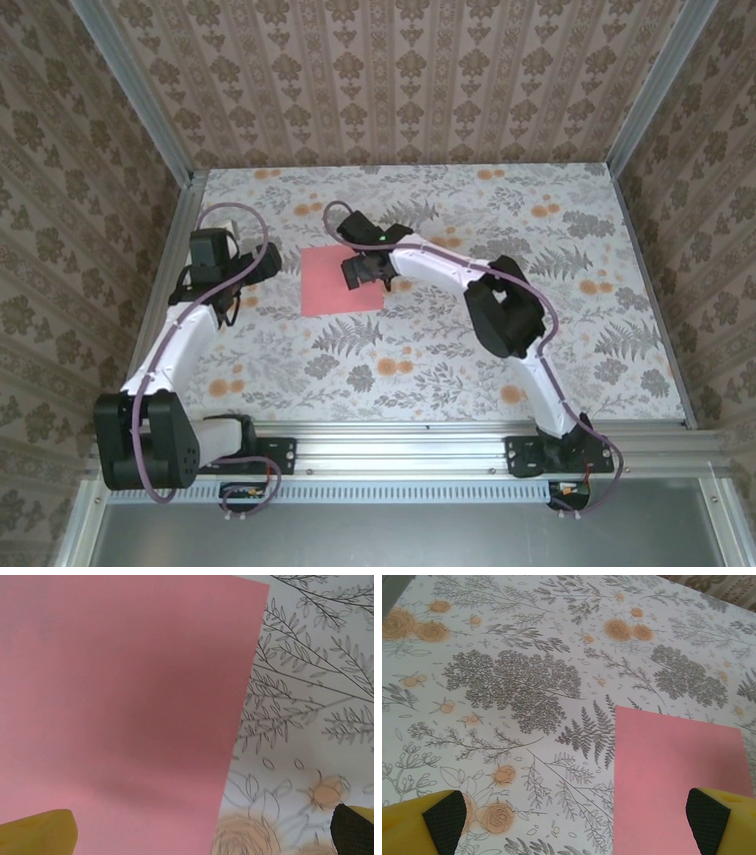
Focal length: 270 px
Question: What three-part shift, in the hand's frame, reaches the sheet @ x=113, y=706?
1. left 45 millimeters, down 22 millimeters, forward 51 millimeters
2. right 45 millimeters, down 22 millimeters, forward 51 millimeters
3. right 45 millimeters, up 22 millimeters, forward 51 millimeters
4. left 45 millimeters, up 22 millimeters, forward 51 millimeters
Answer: 4

